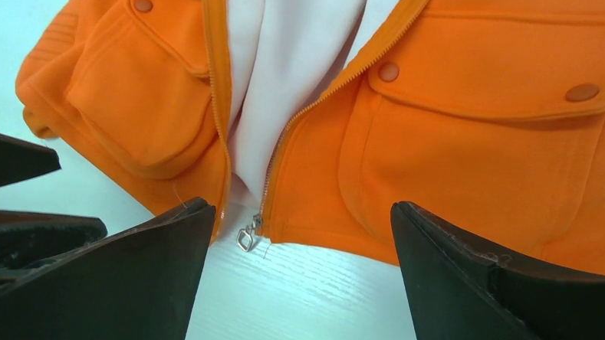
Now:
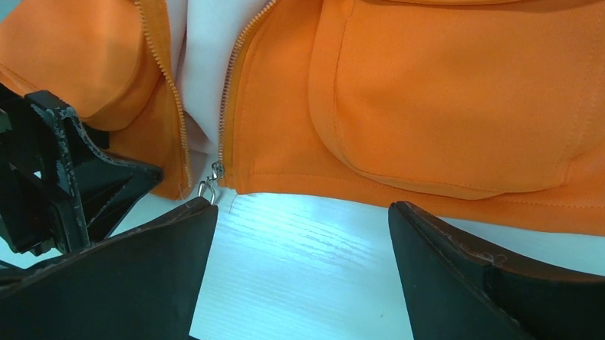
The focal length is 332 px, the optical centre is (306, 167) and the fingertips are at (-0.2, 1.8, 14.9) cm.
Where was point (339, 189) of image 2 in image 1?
[358, 247]
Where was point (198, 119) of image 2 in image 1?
[246, 179]
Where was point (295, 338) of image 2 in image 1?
out of view
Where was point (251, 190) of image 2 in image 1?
[283, 240]
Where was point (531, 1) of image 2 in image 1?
[516, 122]
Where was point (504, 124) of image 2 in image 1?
[494, 208]
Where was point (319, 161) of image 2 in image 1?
[343, 223]
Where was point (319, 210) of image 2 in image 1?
[340, 263]
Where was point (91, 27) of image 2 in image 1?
[163, 98]
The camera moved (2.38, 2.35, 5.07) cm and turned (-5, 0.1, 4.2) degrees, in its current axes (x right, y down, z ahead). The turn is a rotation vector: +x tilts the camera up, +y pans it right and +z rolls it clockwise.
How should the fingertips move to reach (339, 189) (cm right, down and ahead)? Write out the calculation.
Match in image 1: (358, 247)
Lens distortion: small
Without the rotation = (358, 247) rotated by (5, -0.1, -4.2) degrees = (361, 213)
Shift in y = 213 - 189 = 24 px
Pixels from centre = 213 - 167 = 46 px
Depth = (focal length * move down - pixels from centre * move ahead) / shift = (332 * 2.35 - 46 * 5.07) / 24 = (780.2 - 233.22) / 24 = 546.98 / 24 = 22.8 cm
Right of the camera = (x - centre x) * depth / focal length = (339 - 306) * 22.8 / 332 = 2.3 cm
Down from the camera = (y - centre y) * depth / focal length = (189 - 167) * 22.8 / 332 = 1.5 cm
Offset = (right, down, depth) - fingertips = (2.3, 1.5, 22.8) - (-0.2, 1.8, 14.9) = (2.5, -0.3, 7.9) cm
If I closed now, would that point be between the fingertips? no
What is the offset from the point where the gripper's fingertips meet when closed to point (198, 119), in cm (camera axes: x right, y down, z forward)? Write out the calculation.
Match in image 1: (246, 179)
Lens distortion: small
Without the rotation = (246, 179) rotated by (5, -0.1, -4.2) degrees = (245, 154)
Shift in x = 245 - 198 = 47 px
Pixels from centre = 245 - 306 = -61 px
Depth = (focal length * move right - pixels from centre * move ahead) / shift = (332 * 2.38 - (-61) * 5.07) / 47 = (790.16 - (-309.27)) / 47 = 1099.43 / 47 = 23.4 cm
Right of the camera = (x - centre x) * depth / focal length = (198 - 306) * 23.4 / 332 = -7.6 cm
Down from the camera = (y - centre y) * depth / focal length = (119 - 167) * 23.4 / 332 = -3.4 cm
Offset = (right, down, depth) - fingertips = (-7.6, -3.4, 23.4) - (-0.2, 1.8, 14.9) = (-7.4, -5.2, 8.5) cm
If I closed now, would that point be between the fingertips? no
